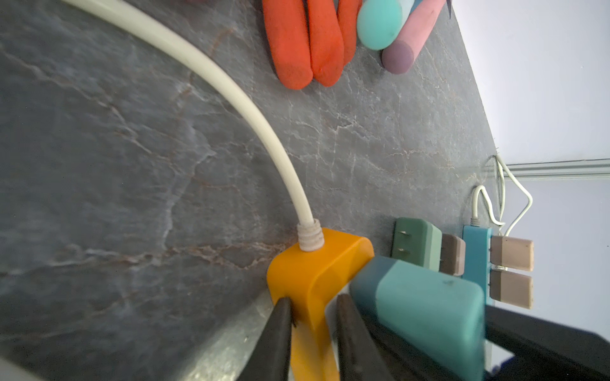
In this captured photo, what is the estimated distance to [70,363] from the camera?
6.4cm

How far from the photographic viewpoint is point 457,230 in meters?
0.321

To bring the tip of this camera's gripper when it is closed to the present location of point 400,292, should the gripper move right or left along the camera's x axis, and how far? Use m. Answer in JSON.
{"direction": "right", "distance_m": 0.037}

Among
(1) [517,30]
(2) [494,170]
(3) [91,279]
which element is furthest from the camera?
(2) [494,170]

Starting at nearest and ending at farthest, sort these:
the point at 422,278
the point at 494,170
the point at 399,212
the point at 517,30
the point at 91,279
the point at 91,279 < the point at 422,278 < the point at 399,212 < the point at 517,30 < the point at 494,170

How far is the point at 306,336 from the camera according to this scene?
0.287 feet

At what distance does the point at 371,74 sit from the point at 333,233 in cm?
12.5

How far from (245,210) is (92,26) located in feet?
0.252

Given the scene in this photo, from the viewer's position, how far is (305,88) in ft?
0.408

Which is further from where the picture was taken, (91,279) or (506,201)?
(506,201)

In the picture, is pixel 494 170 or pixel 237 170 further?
pixel 494 170

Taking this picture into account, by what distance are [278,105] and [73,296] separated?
10.2 centimetres

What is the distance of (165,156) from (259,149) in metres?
0.039

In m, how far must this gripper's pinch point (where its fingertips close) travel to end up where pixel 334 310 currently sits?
0.012

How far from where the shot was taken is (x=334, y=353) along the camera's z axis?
0.293 feet

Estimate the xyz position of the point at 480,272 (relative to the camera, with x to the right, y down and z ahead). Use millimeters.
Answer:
(259, 120, 322)

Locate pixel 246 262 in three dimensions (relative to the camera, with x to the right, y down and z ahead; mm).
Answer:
(-29, 33, 101)

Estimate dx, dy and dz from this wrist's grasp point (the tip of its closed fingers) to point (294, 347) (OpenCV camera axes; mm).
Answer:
(-6, 18, 4)

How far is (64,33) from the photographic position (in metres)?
0.063

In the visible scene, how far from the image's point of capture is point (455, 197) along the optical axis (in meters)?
0.315

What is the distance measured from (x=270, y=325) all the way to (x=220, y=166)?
62mm

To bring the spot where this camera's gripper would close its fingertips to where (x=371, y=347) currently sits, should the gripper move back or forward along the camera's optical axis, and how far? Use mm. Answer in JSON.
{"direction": "back", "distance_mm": 29}

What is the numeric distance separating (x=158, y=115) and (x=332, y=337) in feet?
0.349

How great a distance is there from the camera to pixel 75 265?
0.065 m

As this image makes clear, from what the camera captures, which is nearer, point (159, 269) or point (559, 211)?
point (159, 269)

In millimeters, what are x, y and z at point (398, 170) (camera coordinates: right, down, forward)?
(83, -15, 198)

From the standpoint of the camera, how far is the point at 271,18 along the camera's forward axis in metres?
0.096
